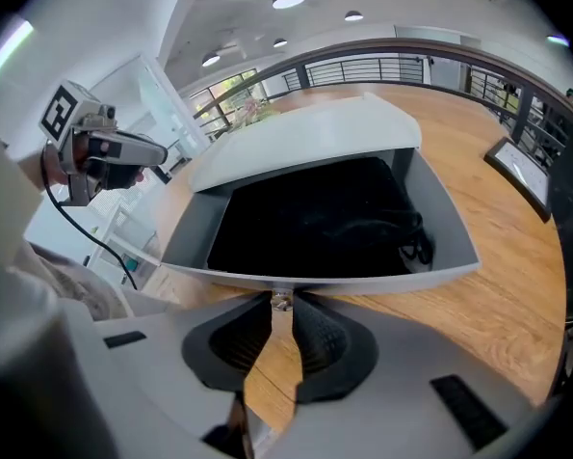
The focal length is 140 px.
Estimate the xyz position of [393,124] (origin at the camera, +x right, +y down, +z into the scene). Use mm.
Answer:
(90, -86, 89)

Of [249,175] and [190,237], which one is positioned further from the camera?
[190,237]

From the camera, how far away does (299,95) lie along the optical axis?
0.58m

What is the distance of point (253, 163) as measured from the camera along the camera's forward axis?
130 millimetres

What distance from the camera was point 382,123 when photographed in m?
0.09

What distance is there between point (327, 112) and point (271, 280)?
0.19 meters

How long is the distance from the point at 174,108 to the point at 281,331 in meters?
2.89

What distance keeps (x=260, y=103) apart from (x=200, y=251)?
470 mm

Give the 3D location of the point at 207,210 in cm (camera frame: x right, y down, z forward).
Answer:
(-10.3, -2.4, 17.5)

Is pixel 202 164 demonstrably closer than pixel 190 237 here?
No

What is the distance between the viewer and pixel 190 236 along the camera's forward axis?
0.497 feet

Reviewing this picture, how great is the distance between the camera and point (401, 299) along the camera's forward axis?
0.09 meters

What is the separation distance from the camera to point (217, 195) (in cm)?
18.7

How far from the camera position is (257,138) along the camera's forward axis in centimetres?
16.1

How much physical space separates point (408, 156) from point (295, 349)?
0.19 m

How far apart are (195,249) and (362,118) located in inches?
9.01

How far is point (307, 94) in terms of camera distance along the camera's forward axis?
0.56 meters

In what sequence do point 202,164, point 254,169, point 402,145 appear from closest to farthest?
point 402,145 → point 254,169 → point 202,164

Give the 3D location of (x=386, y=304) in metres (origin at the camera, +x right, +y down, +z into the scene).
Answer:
(0.080, 0.060, 0.097)

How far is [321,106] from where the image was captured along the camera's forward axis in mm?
156

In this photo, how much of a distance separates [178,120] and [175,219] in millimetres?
2728

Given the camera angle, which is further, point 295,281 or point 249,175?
point 249,175

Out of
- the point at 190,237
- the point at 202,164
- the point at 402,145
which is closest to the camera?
the point at 402,145
